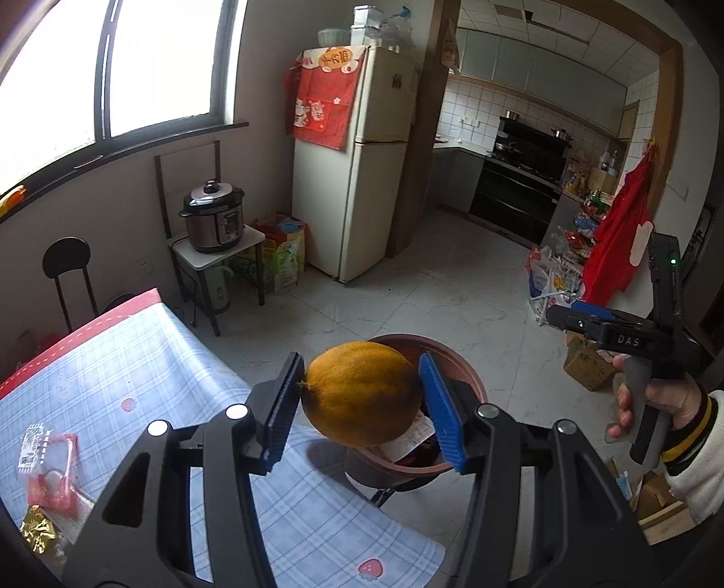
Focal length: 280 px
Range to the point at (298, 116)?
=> 128 centimetres
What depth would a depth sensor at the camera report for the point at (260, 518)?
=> 20 centimetres
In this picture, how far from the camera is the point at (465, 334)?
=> 152 centimetres
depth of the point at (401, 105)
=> 124 centimetres
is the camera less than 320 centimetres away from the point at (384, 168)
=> yes
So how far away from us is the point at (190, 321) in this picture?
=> 127 centimetres
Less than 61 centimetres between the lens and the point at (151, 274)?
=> no
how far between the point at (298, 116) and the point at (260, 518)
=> 161 centimetres
